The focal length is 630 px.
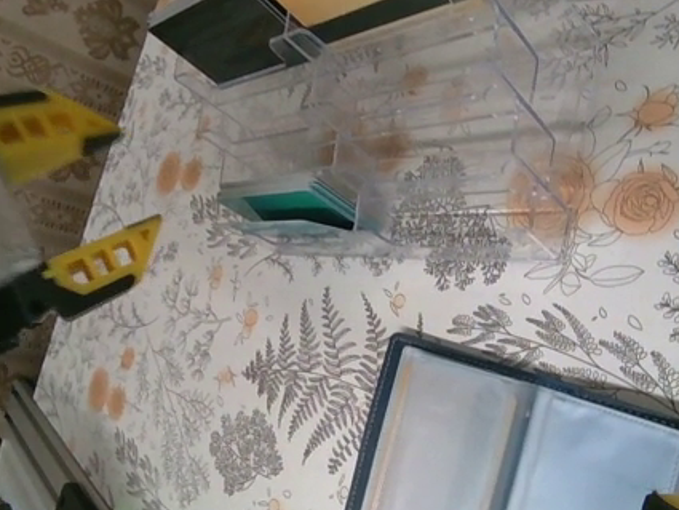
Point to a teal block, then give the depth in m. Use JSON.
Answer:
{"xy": [304, 203], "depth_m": 0.329}

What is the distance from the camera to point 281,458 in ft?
1.183

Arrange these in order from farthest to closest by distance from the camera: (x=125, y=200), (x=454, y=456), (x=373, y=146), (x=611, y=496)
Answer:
(x=125, y=200) → (x=373, y=146) → (x=454, y=456) → (x=611, y=496)

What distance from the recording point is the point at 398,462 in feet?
0.942

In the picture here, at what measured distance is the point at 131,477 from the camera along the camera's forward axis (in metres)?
0.473

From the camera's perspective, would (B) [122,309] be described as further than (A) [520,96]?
Yes

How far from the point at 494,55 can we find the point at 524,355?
15.3cm

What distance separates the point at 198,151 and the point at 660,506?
47.3cm

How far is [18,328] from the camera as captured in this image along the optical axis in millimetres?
263

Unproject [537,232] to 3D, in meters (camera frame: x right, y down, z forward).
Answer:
(0.088, -0.010, 0.281)

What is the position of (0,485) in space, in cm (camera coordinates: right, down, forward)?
(-37.5, 25.4, 66.2)

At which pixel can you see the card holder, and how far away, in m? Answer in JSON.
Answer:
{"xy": [528, 499], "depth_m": 0.243}

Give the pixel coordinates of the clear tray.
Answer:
(496, 147)

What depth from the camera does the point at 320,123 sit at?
40.8cm

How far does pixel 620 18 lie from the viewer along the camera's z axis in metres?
0.278

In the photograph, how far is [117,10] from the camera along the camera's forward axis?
69.1cm

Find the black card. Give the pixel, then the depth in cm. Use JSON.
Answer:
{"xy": [214, 27], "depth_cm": 31.1}

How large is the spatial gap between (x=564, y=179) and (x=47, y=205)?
58.7cm

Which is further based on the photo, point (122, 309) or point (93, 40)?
point (93, 40)

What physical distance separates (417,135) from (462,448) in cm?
16.9

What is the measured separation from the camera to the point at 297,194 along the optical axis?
32.2cm
